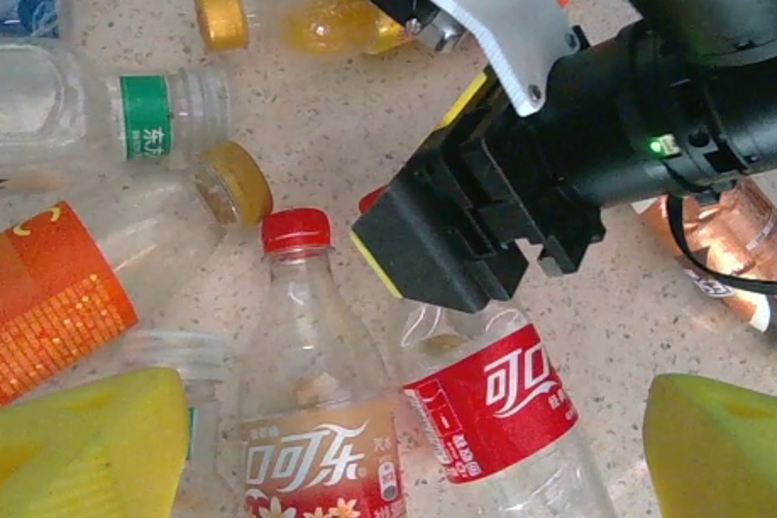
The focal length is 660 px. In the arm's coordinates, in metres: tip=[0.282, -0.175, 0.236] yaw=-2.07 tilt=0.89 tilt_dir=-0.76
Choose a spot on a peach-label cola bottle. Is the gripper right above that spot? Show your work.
Peach-label cola bottle: at (312, 439)
Where the gripper would land: (277, 415)
Error right in the image ≈ 0.012 m
Error up in the image ≈ -0.008 m
Image right, in the arm's axes = (cos(yaw), sin(yaw)) = (cos(-2.07), sin(-2.07)) = (-0.479, -0.878)
Image up, in the arm's axes = (-sin(yaw), cos(yaw)) = (0.878, -0.479)
Move = error right · image right + error up · image up = 0.012 · (-0.479, -0.878) + (-0.008) · (0.878, -0.479) = (-0.013, -0.007) m
New position = tip + move = (0.282, -0.175) + (-0.013, -0.007) = (0.269, -0.182) m
Length of the move = √((-0.013)² + (-0.007)²) = 0.015 m
Lined up (within 0.02 m)? 0.015 < 0.02, so yes
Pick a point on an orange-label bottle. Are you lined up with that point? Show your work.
Orange-label bottle: at (0, 308)
Where the gripper would land: (277, 415)
Error right in the image ≈ -0.099 m
Error up in the image ≈ 0.033 m
Image right, in the arm's axes = (cos(yaw), sin(yaw)) = (cos(-2.07), sin(-2.07)) = (-0.479, -0.878)
Image up, in the arm's axes = (-sin(yaw), cos(yaw)) = (0.878, -0.479)
Move = error right · image right + error up · image up = -0.099 · (-0.479, -0.878) + 0.033 · (0.878, -0.479) = (0.076, 0.071) m
New position = tip + move = (0.282, -0.175) + (0.076, 0.071) = (0.358, -0.104) m
Length of the move = √(0.076² + 0.071²) = 0.104 m
Lined up (within 0.02 m)? 0.104 ≥ 0.02, so no
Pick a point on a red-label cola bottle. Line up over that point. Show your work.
Red-label cola bottle: at (515, 410)
Where the gripper would land: (277, 415)
Error right in the image ≈ 0.093 m
Error up in the image ≈ 0.002 m
Image right, in the arm's axes = (cos(yaw), sin(yaw)) = (cos(-2.07), sin(-2.07)) = (-0.479, -0.878)
Image up, in the arm's axes = (-sin(yaw), cos(yaw)) = (0.878, -0.479)
Move = error right · image right + error up · image up = 0.093 · (-0.479, -0.878) + 0.002 · (0.878, -0.479) = (-0.043, -0.083) m
New position = tip + move = (0.282, -0.175) + (-0.043, -0.083) = (0.239, -0.258) m
Length of the move = √((-0.043)² + (-0.083)²) = 0.093 m
Lined up to begin with (within 0.02 m)? 0.093 ≥ 0.02, so no
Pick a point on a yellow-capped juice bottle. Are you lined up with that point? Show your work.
Yellow-capped juice bottle: at (312, 14)
Where the gripper would land: (277, 415)
Error right in the image ≈ 0.004 m
Error up in the image ≈ 0.185 m
Image right, in the arm's axes = (cos(yaw), sin(yaw)) = (cos(-2.07), sin(-2.07)) = (-0.479, -0.878)
Image up, in the arm's axes = (-sin(yaw), cos(yaw)) = (0.878, -0.479)
Move = error right · image right + error up · image up = 0.004 · (-0.479, -0.878) + 0.185 · (0.878, -0.479) = (0.161, -0.092) m
New position = tip + move = (0.282, -0.175) + (0.161, -0.092) = (0.443, -0.267) m
Length of the move = √(0.161² + (-0.092)²) = 0.185 m
Lined up (within 0.02 m)? 0.185 ≥ 0.02, so no
